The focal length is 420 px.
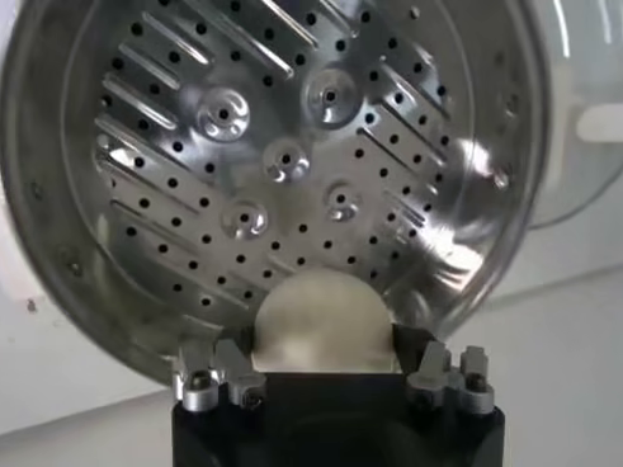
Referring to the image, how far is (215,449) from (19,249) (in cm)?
15.3

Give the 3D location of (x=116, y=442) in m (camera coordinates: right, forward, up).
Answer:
(-0.225, 0.468, -0.240)

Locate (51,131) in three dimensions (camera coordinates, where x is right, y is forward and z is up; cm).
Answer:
(-15.2, 23.8, 5.9)

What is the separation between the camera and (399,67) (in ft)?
0.921

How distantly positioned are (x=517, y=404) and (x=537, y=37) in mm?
369

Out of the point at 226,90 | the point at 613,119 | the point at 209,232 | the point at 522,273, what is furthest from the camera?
the point at 522,273

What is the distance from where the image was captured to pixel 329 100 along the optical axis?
0.280 metres

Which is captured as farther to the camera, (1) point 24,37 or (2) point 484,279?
(2) point 484,279

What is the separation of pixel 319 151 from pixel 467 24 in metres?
0.124

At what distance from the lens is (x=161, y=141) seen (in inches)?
10.62

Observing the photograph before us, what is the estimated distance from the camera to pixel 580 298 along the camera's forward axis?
0.570m

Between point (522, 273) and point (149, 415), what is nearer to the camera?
point (149, 415)

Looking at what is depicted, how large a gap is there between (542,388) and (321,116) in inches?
15.17

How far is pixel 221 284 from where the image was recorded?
0.318 m

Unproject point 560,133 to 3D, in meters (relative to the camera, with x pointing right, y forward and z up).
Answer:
(0.158, 0.265, 0.063)

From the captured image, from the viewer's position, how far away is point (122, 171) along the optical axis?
27.2cm

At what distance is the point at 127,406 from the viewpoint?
1.647 ft

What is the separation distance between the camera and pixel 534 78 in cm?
23.4

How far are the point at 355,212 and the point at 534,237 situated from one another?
1.190 ft

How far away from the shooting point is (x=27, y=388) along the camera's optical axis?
46.7 centimetres

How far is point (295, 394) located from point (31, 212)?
0.165m

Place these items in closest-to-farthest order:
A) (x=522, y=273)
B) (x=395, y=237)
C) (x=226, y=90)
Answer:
(x=226, y=90)
(x=395, y=237)
(x=522, y=273)

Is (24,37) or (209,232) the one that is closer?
(24,37)
